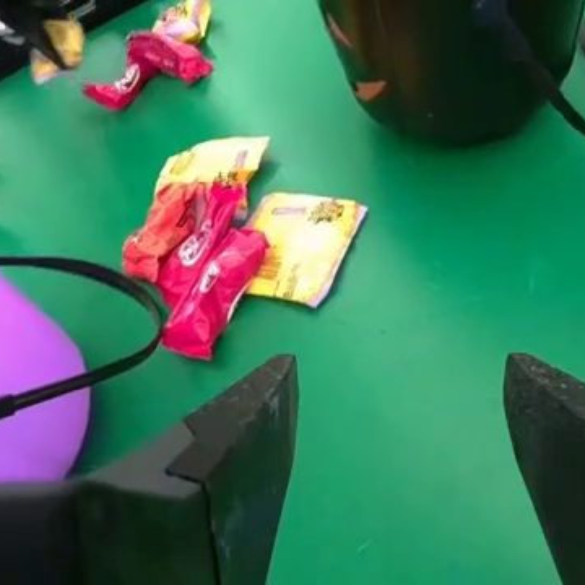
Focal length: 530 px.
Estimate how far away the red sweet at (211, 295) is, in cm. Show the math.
Actual size ≈ 8.3 cm
Edges: (181, 353), (247, 230)
Size in pixels = √((247 - 181)² + (353 - 230)²) = 140 px
Distance = focal length × actual size / size in pixels = 530 × 8.3 / 140 = 31.4 cm
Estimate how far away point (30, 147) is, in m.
0.485
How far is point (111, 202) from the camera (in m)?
0.411
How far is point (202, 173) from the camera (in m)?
0.374
